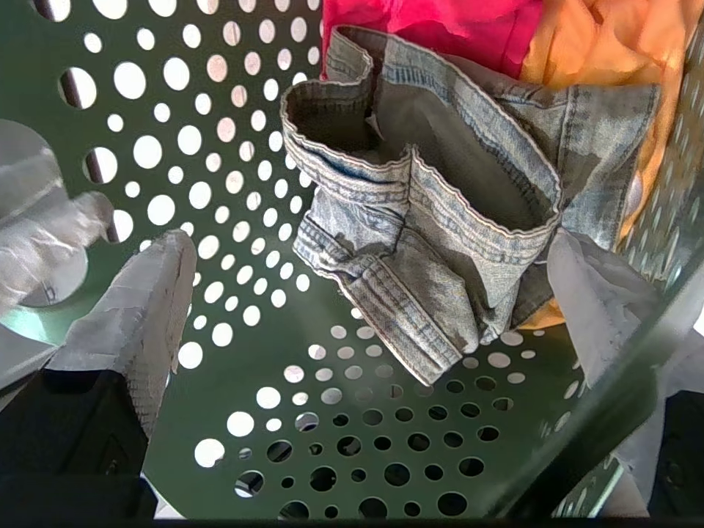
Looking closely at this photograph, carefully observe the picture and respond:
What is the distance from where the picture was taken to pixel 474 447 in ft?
0.989

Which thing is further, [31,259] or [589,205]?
[589,205]

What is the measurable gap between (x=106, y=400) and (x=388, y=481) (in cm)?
26.2

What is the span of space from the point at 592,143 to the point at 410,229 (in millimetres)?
99

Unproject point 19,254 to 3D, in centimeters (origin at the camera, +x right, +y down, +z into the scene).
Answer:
(-13.6, -0.4, 18.6)

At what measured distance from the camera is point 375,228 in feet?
0.859

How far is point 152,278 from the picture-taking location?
96 mm

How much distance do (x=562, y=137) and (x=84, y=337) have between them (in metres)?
0.229

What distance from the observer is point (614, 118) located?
0.231 meters

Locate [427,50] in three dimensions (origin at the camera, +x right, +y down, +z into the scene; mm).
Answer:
(41, -117, 260)

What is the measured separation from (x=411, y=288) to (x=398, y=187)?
5.6 cm

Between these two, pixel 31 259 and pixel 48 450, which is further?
pixel 31 259

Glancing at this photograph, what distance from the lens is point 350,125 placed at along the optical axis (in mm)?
288

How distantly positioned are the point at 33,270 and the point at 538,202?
22.5 centimetres

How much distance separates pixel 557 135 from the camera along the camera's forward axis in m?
0.237

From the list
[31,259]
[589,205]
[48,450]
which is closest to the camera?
[48,450]

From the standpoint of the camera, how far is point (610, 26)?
0.820 ft

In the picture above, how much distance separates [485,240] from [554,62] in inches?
4.70

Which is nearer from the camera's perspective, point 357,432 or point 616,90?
point 616,90

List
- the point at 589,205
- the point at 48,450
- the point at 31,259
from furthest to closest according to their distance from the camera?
the point at 589,205 > the point at 31,259 > the point at 48,450

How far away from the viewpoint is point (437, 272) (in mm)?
252

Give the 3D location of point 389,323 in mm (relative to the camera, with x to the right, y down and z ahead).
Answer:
(19, 32, 254)

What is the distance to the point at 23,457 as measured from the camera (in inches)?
2.37
